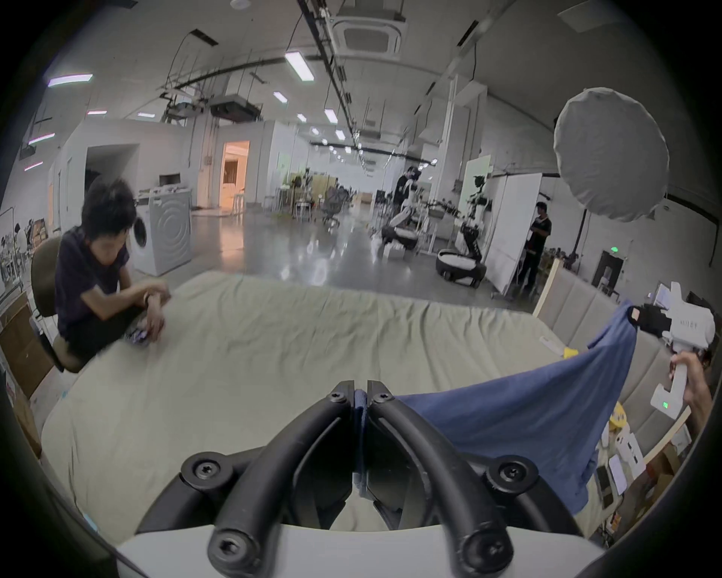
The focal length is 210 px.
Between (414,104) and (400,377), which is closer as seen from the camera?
(400,377)

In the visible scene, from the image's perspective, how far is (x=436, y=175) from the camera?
203.73 inches

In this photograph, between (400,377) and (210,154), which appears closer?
(400,377)

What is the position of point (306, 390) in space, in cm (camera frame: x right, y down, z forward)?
(-13.4, 24.5, 47.6)

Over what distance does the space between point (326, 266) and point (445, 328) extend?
6.967ft

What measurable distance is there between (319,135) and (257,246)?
5.36 metres

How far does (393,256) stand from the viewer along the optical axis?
3.40m

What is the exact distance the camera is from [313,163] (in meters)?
6.25

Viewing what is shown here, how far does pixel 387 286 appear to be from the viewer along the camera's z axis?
244.3 cm

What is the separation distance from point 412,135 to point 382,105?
4.692 feet

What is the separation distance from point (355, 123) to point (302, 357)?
25.745 ft

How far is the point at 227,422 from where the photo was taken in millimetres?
341

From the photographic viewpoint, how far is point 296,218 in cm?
527.1

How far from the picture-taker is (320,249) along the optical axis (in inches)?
131.68

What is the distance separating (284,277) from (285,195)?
485.2cm

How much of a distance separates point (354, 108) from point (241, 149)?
3.93m

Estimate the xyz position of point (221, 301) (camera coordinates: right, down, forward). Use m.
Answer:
(-0.553, 0.044, 0.732)

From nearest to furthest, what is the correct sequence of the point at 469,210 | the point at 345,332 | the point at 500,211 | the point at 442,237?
the point at 345,332, the point at 469,210, the point at 500,211, the point at 442,237

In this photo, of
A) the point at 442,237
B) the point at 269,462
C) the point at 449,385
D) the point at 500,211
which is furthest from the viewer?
the point at 442,237

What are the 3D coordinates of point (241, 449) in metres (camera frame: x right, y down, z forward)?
(-0.233, 0.312, 0.300)

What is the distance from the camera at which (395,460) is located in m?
0.06

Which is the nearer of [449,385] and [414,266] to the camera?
[449,385]

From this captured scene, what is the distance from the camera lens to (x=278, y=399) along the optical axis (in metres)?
0.43
